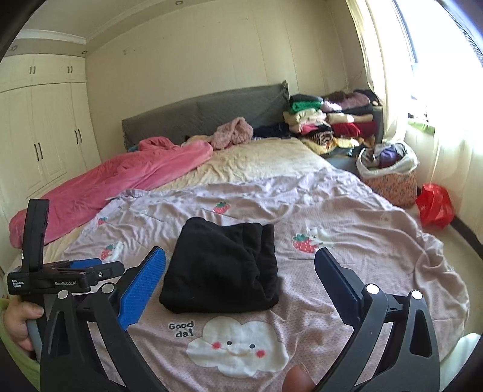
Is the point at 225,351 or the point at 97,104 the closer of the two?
the point at 225,351

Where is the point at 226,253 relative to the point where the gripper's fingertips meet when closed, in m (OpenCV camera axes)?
(-0.026, 0.063, 0.196)

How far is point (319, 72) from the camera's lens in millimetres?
1880

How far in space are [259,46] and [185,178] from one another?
6.756ft

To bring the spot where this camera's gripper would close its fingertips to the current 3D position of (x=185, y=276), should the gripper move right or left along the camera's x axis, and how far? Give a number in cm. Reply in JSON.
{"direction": "left", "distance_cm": 9.4}

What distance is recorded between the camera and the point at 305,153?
1085mm

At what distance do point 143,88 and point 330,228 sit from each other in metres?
2.708

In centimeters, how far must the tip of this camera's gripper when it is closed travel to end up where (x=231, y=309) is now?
18.1

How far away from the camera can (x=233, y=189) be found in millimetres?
701

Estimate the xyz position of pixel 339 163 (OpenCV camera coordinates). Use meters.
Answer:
(0.881, -0.305, 1.469)

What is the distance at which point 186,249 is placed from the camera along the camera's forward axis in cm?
34.1

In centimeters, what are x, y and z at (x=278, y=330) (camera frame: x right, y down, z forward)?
(5.6, 19.3, 21.5)

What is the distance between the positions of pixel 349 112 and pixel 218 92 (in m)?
1.507

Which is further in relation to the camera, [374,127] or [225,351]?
[374,127]

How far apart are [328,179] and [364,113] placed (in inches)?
54.00

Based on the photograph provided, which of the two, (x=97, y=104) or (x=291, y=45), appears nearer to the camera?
(x=291, y=45)

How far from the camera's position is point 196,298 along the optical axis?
255 mm

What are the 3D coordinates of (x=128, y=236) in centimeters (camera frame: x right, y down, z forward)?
(-35.4, 12.2, 50.7)

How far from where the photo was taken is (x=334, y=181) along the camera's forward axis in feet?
2.007

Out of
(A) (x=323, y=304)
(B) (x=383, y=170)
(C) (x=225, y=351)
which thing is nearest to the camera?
(C) (x=225, y=351)

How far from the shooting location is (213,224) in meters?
0.450

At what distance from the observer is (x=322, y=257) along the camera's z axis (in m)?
0.097

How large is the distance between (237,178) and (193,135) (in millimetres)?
1428

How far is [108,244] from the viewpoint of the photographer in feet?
1.562

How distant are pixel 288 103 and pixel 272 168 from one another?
138.5 cm

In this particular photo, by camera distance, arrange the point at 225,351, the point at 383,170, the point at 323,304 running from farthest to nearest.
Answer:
the point at 383,170
the point at 323,304
the point at 225,351

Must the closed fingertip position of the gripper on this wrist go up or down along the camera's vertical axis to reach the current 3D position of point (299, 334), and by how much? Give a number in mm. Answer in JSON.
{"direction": "down", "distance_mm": 156}
